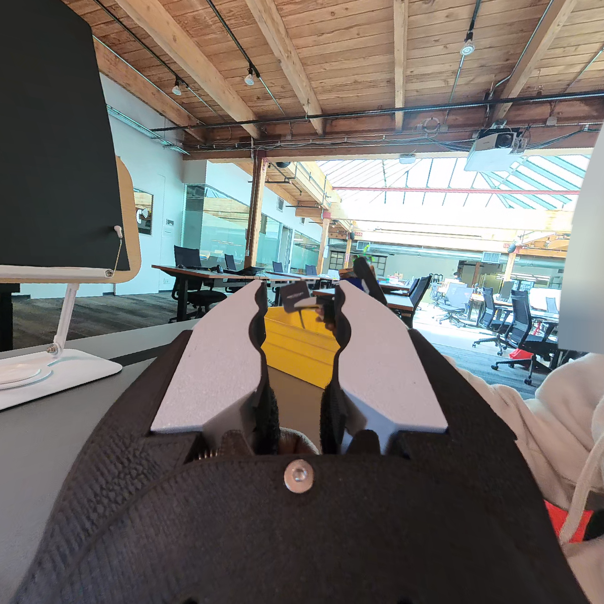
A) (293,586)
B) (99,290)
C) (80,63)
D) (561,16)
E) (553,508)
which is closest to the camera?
(293,586)

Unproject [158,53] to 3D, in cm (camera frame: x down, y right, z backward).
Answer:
(-330.2, -191.6, -337.4)

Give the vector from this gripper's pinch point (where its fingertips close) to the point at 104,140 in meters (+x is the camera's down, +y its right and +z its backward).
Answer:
(-0.273, -0.344, -0.300)

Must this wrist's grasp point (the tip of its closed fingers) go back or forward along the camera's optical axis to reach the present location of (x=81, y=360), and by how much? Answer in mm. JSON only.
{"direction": "forward", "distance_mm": 297}

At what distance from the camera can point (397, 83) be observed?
9.780 feet

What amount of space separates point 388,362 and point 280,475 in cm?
4.6

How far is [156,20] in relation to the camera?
2.67 m

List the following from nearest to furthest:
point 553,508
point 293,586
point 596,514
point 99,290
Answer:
point 293,586, point 596,514, point 553,508, point 99,290

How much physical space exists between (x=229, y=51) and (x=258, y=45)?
415 mm

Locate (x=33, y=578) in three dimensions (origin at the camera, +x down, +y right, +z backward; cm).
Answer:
(4.5, -4.4, -4.1)

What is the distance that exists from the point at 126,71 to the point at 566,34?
523.9 cm

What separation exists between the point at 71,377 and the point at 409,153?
4748 mm

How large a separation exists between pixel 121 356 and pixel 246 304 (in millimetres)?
508

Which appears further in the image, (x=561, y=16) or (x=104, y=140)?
(x=561, y=16)

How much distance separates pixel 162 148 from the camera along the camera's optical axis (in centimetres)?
498.8

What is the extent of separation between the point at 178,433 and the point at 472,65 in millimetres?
4425

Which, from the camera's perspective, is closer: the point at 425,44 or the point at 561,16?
the point at 561,16

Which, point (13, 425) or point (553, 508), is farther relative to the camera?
point (553, 508)

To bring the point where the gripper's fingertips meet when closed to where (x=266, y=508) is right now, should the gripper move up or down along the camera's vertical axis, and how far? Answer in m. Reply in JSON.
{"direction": "down", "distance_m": 0.046}

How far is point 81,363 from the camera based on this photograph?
42.5cm

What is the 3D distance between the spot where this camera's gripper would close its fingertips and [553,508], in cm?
49.1

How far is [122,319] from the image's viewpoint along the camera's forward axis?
318.6cm

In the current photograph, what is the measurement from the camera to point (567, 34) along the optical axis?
242.2cm

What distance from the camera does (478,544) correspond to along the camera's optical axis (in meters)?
0.04

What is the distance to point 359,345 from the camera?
86 millimetres

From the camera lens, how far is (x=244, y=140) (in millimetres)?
4972

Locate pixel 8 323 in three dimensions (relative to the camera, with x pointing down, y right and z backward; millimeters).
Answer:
(122, -1690, -1459)
